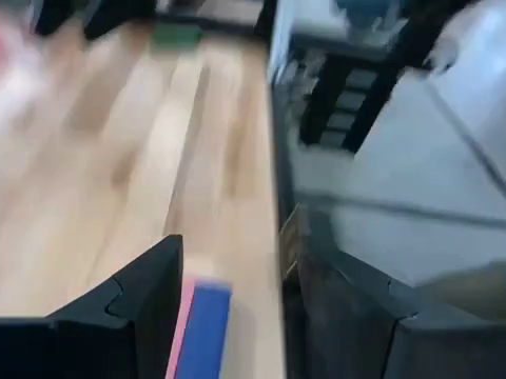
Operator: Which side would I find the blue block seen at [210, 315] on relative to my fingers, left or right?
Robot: left
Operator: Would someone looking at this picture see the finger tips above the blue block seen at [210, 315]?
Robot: yes
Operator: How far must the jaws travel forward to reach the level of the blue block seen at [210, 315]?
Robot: approx. 88 millimetres
